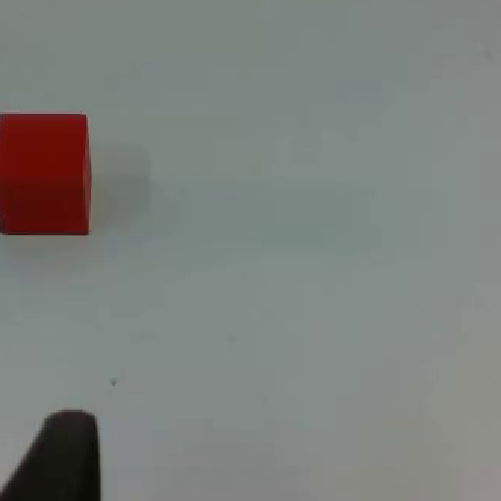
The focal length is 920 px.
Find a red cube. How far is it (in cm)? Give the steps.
Position in the image: (41, 150)
Edges: (40, 114), (40, 233)
Size in pixels = 233 - 114 = 119 px
Actual size ≈ 6.4 cm
Distance = focal length * actual size / size in pixels = 920 * 6.4 / 119 = 49.5 cm
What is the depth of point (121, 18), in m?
0.624
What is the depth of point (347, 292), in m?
0.475
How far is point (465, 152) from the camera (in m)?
0.539
